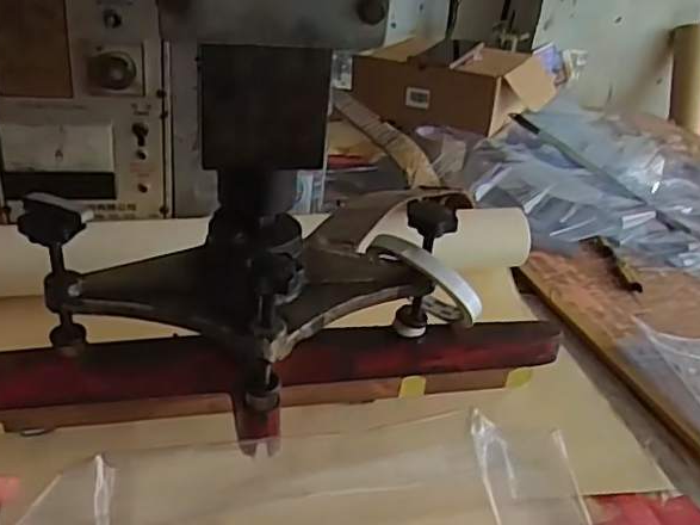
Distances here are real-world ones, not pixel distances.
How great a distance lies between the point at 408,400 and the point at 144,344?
0.233 metres

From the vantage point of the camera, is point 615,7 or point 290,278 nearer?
point 290,278

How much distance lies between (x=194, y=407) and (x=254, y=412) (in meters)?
0.102

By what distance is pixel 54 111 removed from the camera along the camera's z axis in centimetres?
59.4

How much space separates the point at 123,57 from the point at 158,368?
0.275 m

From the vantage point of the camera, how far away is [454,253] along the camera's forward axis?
782 millimetres

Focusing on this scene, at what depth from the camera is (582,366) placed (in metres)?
0.658

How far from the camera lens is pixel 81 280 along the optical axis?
0.428 metres

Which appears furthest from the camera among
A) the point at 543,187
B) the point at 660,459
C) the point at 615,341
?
the point at 543,187

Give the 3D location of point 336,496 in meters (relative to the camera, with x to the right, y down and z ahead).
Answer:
(-0.009, 0.162, 0.478)

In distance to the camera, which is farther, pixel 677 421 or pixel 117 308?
pixel 677 421

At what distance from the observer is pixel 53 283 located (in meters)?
0.418

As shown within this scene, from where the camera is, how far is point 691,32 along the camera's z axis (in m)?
1.611

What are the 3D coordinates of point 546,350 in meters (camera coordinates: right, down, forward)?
(0.156, 0.070, 0.551)

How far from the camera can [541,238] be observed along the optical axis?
0.855 metres

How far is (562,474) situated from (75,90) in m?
0.489

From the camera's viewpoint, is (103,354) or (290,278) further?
(103,354)

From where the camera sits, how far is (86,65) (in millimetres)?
580

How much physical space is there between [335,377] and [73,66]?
13.54 inches

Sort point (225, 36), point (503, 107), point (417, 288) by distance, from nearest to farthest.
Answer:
point (225, 36)
point (417, 288)
point (503, 107)

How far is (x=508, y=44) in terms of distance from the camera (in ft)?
5.392

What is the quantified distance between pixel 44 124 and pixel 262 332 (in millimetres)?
335

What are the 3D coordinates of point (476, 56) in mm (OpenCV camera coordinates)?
(213, -346, 1165)
